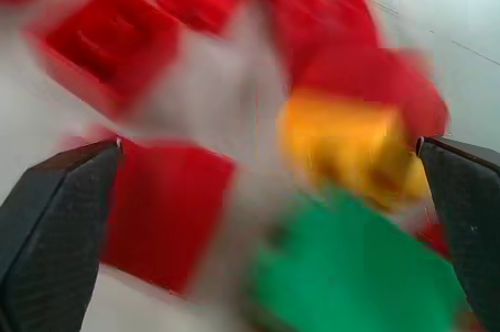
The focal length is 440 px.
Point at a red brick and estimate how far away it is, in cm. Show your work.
Pixel: (164, 211)
Edge pixels: (146, 280), (180, 145)
Apparent span = sqrt((180 - 146)^2 + (280 - 145)^2) = 139 px
Actual span ≈ 3.3 cm
Depth = focal length * actual span / apparent span = 440 * 3.3 / 139 = 10.4 cm
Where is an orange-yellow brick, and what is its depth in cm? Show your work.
Pixel: (350, 146)
Edge pixels: (347, 191), (365, 104)
Apparent span = sqrt((365 - 347)^2 + (191 - 104)^2) = 89 px
Actual span ≈ 2.2 cm
Depth = focal length * actual span / apparent span = 440 * 2.2 / 89 = 10.9 cm
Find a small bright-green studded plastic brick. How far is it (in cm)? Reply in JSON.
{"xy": [362, 290], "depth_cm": 9.5}
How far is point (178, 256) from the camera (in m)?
0.098
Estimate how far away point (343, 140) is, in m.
0.101
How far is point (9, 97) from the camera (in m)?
0.130
